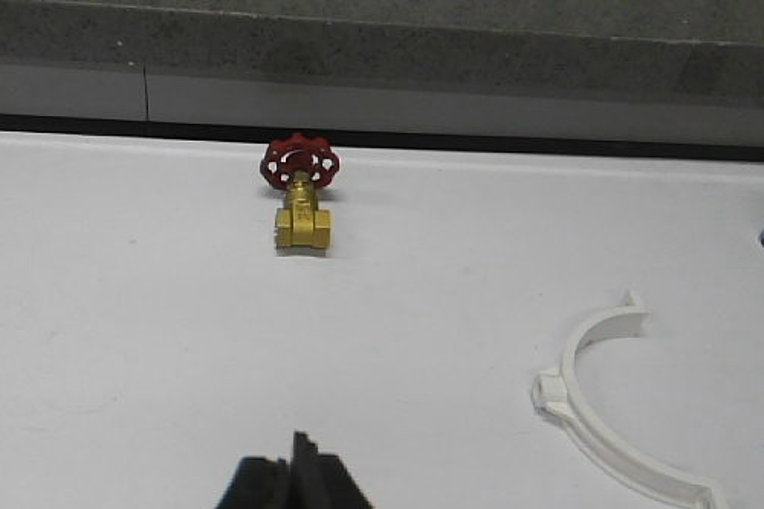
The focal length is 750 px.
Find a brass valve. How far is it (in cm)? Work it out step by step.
Position in the image: (301, 164)
Edges: (296, 247), (300, 134)
Size in pixels = sqrt((300 - 296)^2 + (247 - 134)^2) = 113 px
Actual size ≈ 7.3 cm
Depth = focal length * actual size / size in pixels = 750 * 7.3 / 113 = 48.5 cm
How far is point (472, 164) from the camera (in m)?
0.556
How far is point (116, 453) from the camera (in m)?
0.366
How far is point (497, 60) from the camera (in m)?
0.510
